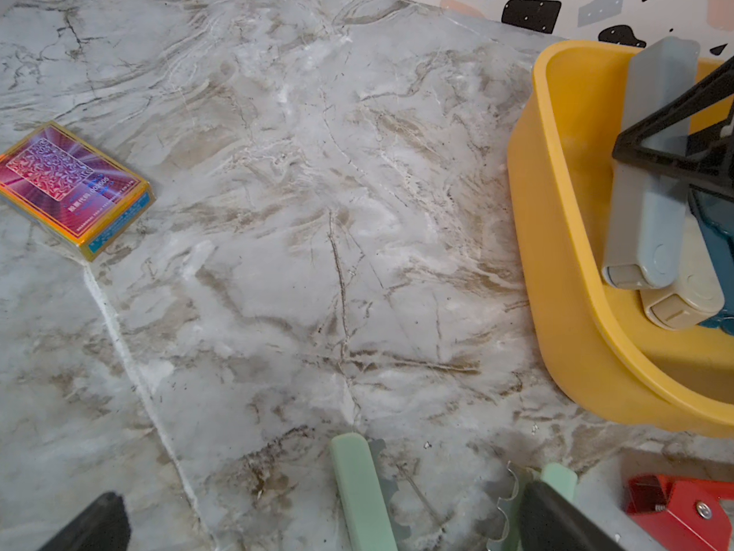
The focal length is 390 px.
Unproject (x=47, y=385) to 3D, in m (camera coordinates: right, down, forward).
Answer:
(-0.172, 0.055, 0.186)

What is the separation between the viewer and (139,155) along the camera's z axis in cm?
26.8

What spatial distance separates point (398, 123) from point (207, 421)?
0.261 metres

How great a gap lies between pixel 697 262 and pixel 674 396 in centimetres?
13.9

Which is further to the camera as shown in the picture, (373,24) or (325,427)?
(373,24)

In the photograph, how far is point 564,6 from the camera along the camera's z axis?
0.444m

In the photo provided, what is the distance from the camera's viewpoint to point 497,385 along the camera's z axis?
241mm

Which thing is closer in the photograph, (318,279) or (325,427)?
(325,427)

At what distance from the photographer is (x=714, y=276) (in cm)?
27.2

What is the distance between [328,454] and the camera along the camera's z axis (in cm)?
20.2

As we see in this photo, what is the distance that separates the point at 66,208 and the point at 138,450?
14.4 centimetres

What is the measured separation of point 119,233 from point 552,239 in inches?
10.30

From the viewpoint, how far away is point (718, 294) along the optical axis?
0.869 feet

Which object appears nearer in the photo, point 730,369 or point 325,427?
point 325,427

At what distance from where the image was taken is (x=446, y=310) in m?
0.258

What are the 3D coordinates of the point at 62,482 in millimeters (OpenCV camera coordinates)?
(-148, 94, 168)

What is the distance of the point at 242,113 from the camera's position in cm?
30.6
